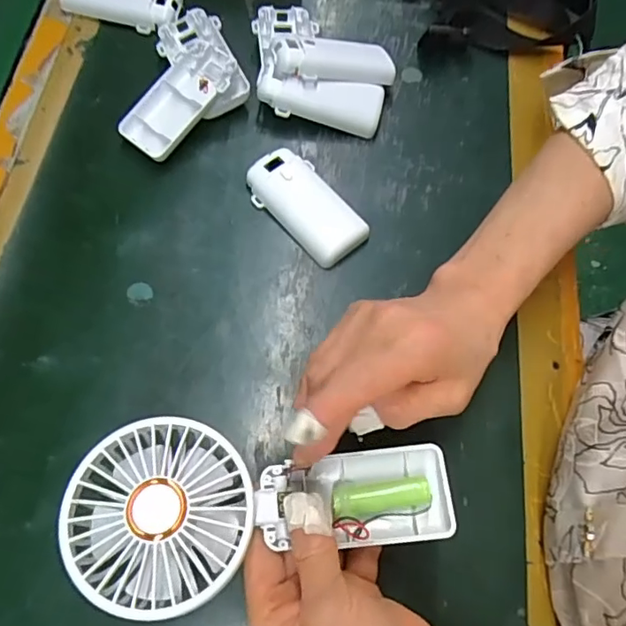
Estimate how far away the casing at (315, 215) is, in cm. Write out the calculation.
Edge pixels: (258, 159), (348, 255)
Actual size: about 9.3 cm
Size in the image = sqrt((348 - 258)^2 + (255 - 159)^2) = 132 px
Focal length: about 530 px
Depth = focal length * actual size / size in the image = 530 * 9.3 / 132 = 37.3 cm
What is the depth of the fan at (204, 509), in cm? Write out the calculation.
Edge pixels: (61, 560), (441, 449)
Actual size: about 19.5 cm
Size in the image = sqrt((441 - 61)^2 + (560 - 449)^2) = 396 px
Depth = focal length * actual size / size in the image = 530 * 19.5 / 396 = 26.1 cm
